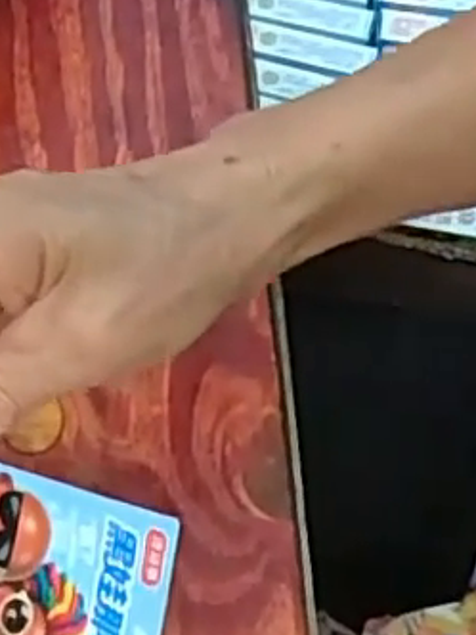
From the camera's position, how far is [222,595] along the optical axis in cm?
38.8

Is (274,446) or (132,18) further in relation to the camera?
(132,18)

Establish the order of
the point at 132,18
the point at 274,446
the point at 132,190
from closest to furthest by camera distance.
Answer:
the point at 132,190 < the point at 274,446 < the point at 132,18

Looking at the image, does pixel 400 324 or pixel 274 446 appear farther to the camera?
pixel 400 324

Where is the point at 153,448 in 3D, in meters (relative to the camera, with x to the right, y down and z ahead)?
(-0.031, 0.048, 0.405)

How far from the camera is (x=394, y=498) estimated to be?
0.521 metres

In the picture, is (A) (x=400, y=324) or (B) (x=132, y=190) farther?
(A) (x=400, y=324)

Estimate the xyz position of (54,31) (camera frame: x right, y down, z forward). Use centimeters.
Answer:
(-7.9, -12.3, 47.2)

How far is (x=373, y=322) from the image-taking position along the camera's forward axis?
0.546m

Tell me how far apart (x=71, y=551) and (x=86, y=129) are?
0.677ft

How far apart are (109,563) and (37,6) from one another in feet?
0.875

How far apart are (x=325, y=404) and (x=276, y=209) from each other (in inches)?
9.60

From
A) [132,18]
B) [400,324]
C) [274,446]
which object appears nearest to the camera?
[274,446]

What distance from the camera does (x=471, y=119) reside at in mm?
316

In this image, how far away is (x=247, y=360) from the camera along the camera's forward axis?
16.53 inches

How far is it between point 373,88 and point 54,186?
10.3cm

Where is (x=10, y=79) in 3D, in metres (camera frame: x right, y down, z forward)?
(-0.096, -0.100, 0.460)

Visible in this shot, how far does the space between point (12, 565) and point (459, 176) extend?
0.547ft

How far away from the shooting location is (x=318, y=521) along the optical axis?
1.700ft

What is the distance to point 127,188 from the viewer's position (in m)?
0.286

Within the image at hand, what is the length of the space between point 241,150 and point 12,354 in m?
0.085

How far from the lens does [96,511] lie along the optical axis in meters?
0.312

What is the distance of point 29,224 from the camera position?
0.262 m
